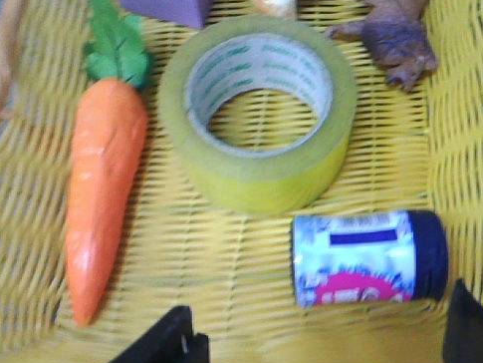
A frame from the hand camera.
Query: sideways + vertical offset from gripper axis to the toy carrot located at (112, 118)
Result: 12.3cm to the left and 1.6cm up to line up with the toy carrot located at (112, 118).
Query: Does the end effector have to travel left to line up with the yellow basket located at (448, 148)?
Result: No.
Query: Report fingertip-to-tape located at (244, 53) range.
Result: About 23.0cm straight-line.
